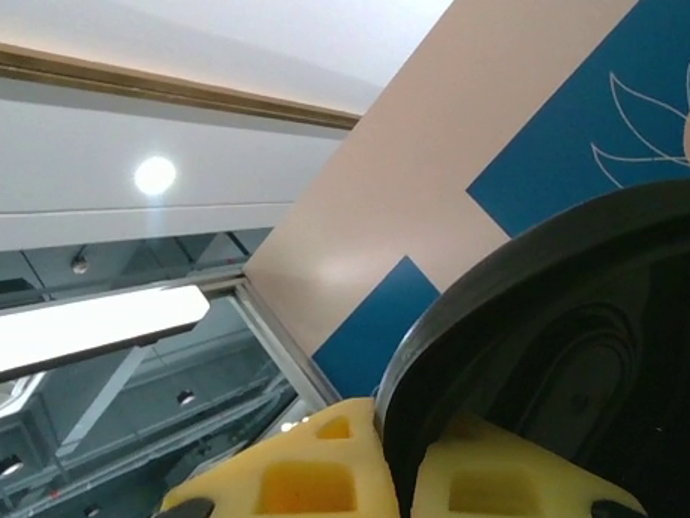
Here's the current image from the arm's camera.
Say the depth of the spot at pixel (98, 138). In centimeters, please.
206.7 centimeters.
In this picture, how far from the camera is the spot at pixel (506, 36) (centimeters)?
71.7 centimeters.
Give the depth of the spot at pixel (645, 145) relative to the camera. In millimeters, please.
641 millimeters.
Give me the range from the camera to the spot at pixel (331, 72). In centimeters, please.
273.8 centimeters.
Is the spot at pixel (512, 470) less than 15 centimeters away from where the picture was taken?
Yes.
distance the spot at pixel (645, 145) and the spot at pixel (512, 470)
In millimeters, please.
675 millimeters.
